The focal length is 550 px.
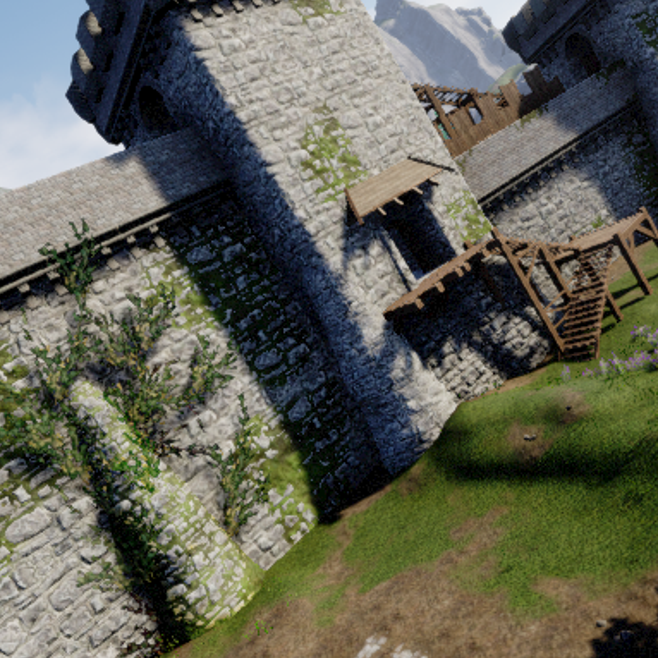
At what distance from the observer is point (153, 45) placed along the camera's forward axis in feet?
71.1

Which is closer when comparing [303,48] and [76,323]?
[76,323]

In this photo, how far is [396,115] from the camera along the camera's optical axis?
2500cm

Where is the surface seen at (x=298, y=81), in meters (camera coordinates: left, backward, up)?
(1.29, -22.53, 10.23)

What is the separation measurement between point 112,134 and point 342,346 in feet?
54.3

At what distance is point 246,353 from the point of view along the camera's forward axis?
22.1 metres

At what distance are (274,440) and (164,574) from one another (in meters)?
6.13

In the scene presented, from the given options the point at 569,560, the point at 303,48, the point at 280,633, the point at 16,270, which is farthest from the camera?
the point at 303,48

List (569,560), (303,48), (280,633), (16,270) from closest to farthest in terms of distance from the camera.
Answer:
(569,560)
(280,633)
(16,270)
(303,48)

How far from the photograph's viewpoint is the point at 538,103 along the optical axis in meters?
31.9

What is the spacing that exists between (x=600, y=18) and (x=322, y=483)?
3192cm

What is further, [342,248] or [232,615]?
[342,248]

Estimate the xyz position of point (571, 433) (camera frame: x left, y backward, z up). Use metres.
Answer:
(-7.36, -16.78, -3.17)

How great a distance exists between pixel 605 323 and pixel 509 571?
14.7m

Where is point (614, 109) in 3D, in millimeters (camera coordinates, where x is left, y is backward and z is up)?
(-17056, -32744, 13196)

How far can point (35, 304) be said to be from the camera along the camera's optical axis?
1844 centimetres

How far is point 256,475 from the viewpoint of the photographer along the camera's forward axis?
21.3 metres

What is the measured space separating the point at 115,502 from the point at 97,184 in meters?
11.2

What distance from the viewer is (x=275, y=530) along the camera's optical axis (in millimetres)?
21240

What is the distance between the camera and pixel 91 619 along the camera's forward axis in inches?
693

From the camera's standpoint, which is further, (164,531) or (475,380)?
(475,380)

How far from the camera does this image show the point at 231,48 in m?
21.2

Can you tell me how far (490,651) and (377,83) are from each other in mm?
22267
